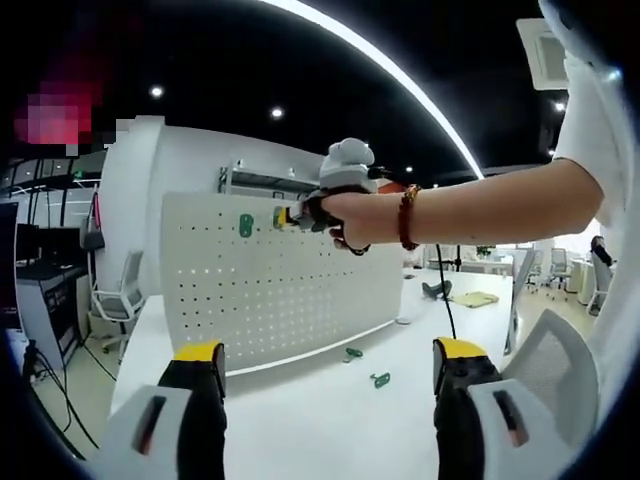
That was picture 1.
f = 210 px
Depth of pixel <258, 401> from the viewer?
290 mm.

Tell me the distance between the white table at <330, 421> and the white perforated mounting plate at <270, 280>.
296 mm.

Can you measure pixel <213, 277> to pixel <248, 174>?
2175 mm.

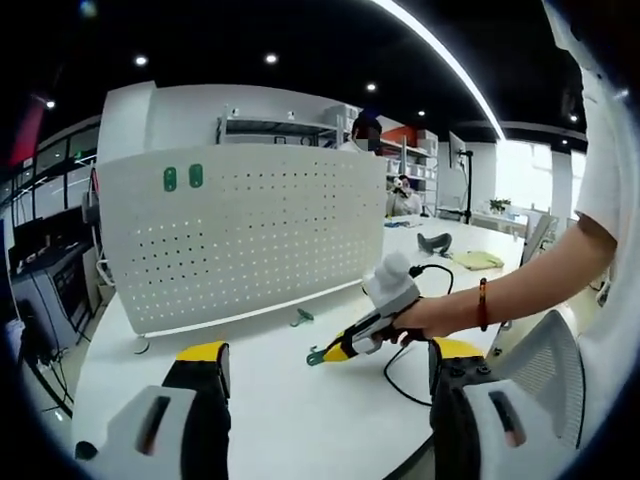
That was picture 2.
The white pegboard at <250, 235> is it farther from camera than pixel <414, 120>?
No.

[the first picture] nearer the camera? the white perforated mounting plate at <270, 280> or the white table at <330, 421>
The white table.

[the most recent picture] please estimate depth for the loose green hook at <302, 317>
454 mm.

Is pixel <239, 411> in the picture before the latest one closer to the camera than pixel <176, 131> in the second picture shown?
Yes.

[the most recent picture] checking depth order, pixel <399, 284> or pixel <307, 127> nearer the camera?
Pixel <399, 284>.

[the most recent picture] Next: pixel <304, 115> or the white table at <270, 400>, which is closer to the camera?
The white table at <270, 400>.

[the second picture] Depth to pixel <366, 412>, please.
221 mm.

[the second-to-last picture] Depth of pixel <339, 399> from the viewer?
312 mm.

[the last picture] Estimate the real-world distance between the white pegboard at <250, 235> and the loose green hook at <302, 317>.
212 mm.

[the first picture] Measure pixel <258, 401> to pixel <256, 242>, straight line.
307 mm.

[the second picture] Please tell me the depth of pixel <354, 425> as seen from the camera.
201 mm.

